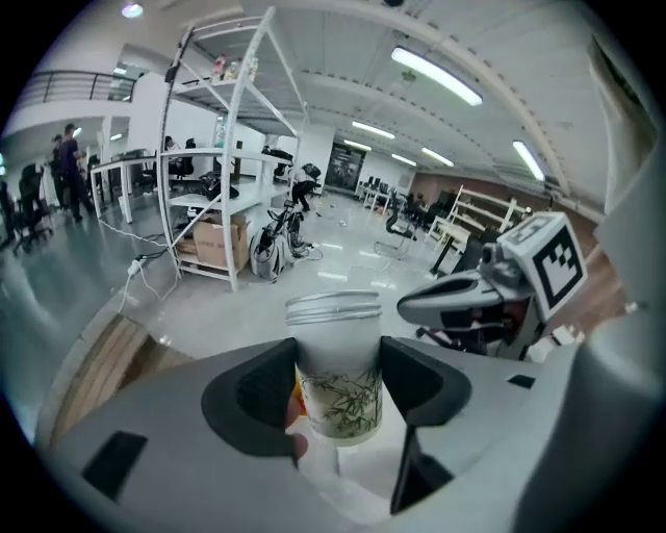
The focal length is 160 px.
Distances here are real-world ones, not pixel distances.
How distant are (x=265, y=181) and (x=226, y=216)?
2.020 meters

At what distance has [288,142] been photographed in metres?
4.770

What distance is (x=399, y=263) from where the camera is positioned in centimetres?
235.3

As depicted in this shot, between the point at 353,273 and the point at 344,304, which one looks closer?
the point at 344,304

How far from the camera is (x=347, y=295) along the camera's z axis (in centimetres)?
8.8

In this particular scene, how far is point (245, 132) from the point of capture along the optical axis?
3.844 m

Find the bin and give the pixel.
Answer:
(296, 381)

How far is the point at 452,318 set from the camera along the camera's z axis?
0.122 meters

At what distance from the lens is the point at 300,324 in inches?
3.56

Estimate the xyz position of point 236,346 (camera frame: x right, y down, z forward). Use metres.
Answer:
(-0.607, 0.515, 0.812)

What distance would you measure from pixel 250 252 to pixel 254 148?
5.124m

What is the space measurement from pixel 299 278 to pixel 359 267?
0.826 metres

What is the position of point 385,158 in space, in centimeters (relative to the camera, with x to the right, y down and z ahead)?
(209.7, -432.2, 561.4)

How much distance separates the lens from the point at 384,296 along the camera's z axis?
1593mm

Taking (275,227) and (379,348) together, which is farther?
(275,227)

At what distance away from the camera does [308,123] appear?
470.8 centimetres

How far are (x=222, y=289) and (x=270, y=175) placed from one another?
2178 millimetres

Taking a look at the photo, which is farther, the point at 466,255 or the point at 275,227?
the point at 275,227
